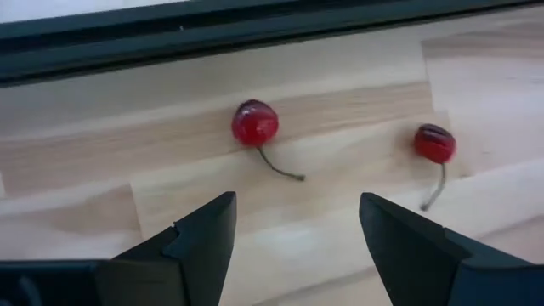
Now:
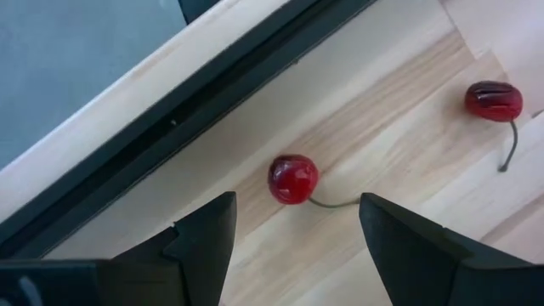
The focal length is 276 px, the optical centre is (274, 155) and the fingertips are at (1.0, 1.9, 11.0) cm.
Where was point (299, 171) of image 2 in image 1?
[263, 121]
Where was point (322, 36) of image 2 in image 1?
[328, 30]
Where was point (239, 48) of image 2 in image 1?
out of view
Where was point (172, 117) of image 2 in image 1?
[182, 23]
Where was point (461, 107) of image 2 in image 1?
[410, 142]
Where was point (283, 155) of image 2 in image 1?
[256, 99]
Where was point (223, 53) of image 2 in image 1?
out of view
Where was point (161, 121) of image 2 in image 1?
[169, 20]
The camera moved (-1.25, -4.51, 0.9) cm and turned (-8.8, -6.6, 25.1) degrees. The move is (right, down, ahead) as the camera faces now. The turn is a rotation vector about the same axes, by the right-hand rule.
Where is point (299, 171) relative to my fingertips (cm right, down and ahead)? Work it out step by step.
In image 1: (263, 121)
Lens distortion: small
Corrected for the turn = (263, 121) rotated by (8.8, 6.6, -25.1) degrees = (271, 79)
Disparity in y = 79 − 171 = -92 px
Pixels from centre = 79 − 155 = -76 px
Depth = (focal length × move down − pixels from centre × move ahead) ÷ disparity = (276 × (-4.51) − (-76) × 0.9) ÷ (-92) = (-1244.76 − (-68.4)) ÷ (-92) = -1176.36 ÷ (-92) = 12.8 cm
Right of the camera = (x − centre x) × depth ÷ focal length = (299 − 274) × 12.8 ÷ 276 = 1.2 cm
Down from the camera = (y − centre y) × depth ÷ focal length = (171 − 155) × 12.8 ÷ 276 = 0.7 cm
From the fingertips = (right, down, depth) − fingertips = (1.2, 0.7, 12.8) − (1.0, 1.9, 11.0) = (0.2, -1.2, 1.8) cm
Between the fingers? no
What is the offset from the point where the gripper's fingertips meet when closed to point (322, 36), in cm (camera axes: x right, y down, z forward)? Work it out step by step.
In image 1: (328, 30)
Lens distortion: small
Corrected for the turn = (328, 30) rotated by (8.8, 6.6, -25.1) degrees = (292, -47)
Disparity in y = -47 − 36 = -83 px
Pixels from centre = -47 − 155 = -202 px
Depth = (focal length × move down − pixels from centre × move ahead) ÷ disparity = (276 × (-4.51) − (-202) × 0.9) ÷ (-83) = (-1244.76 − (-181.8)) ÷ (-83) = -1062.96 ÷ (-83) = 12.8 cm
Right of the camera = (x − centre x) × depth ÷ focal length = (322 − 274) × 12.8 ÷ 276 = 2.2 cm
Down from the camera = (y − centre y) × depth ÷ focal length = (36 − 155) × 12.8 ÷ 276 = -5.5 cm
From the fingertips = (right, down, depth) − fingertips = (2.2, -5.5, 12.8) − (1.0, 1.9, 11.0) = (1.2, -7.4, 1.8) cm
Between the fingers? no
